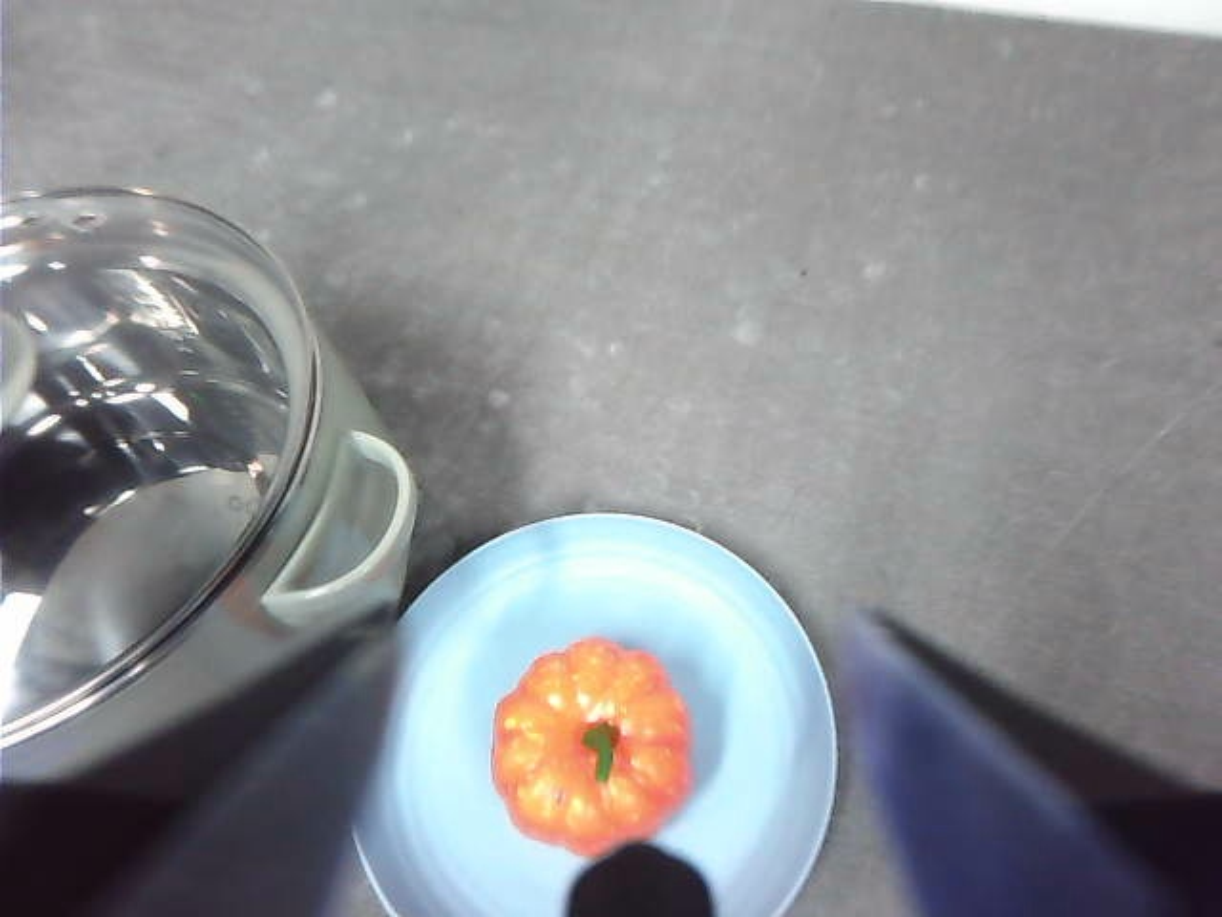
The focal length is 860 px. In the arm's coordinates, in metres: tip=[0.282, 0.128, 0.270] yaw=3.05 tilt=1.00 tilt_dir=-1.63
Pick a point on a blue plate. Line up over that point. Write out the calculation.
Blue plate: pixel (646, 583)
Spot straight below the gripper: (643, 900)
Gap right in the picture ≈ 0.001 m
Gap up in the picture ≈ 0.130 m
Picture right, in the arm's axes = (cos(yaw), sin(yaw)) = (cos(3.05), sin(3.05)) = (-0.996, 0.091)
Picture up, in the arm's axes = (-sin(yaw), cos(yaw)) = (-0.091, -0.996)
Move = gap right × picture right + gap up × picture up = 0.001 × (-0.996, 0.091) + 0.130 × (-0.091, -0.996) = (-0.013, -0.129) m
Target = tip + move = (0.282, 0.128) + (-0.013, -0.129) = (0.269, -0.001) m
Distance to move = √((-0.013)² + (-0.129)²) = 0.130 m
Lined up already (within 0.02 m)? 0.130 ≥ 0.02, so no
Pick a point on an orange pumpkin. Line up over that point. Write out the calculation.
Orange pumpkin: pixel (592, 740)
Spot straight below the gripper: (643, 900)
Gap right in the picture ≈ -0.018 m
Gap up in the picture ≈ 0.042 m
Picture right, in the arm's axes = (cos(yaw), sin(yaw)) = (cos(3.05), sin(3.05)) = (-0.996, 0.091)
Picture up, in the arm's axes = (-sin(yaw), cos(yaw)) = (-0.091, -0.996)
Move = gap right × picture right + gap up × picture up = -0.018 × (-0.996, 0.091) + 0.042 × (-0.091, -0.996) = (0.014, -0.043) m
Target = tip + move = (0.282, 0.128) + (0.014, -0.043) = (0.296, 0.085) m
Distance to move = √(0.014² + (-0.043)²) = 0.045 m
Lined up already (within 0.02 m)? 0.045 ≥ 0.02, so no
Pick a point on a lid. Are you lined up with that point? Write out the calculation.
Lid: pixel (159, 342)
Spot straight below the gripper: (643, 900)
Gap right in the picture ≈ -0.213 m
Gap up in the picture ≈ 0.204 m
Picture right, in the arm's axes = (cos(yaw), sin(yaw)) = (cos(3.05), sin(3.05)) = (-0.996, 0.091)
Picture up, in the arm's axes = (-sin(yaw), cos(yaw)) = (-0.091, -0.996)
Move = gap right × picture right + gap up × picture up = -0.213 × (-0.996, 0.091) + 0.204 × (-0.091, -0.996) = (0.194, -0.223) m
Target = tip + move = (0.282, 0.128) + (0.194, -0.223) = (0.476, -0.095) m
Distance to move = √(0.194² + (-0.223)²) = 0.296 m
Lined up (within 0.02 m)? 0.296 ≥ 0.02, so no
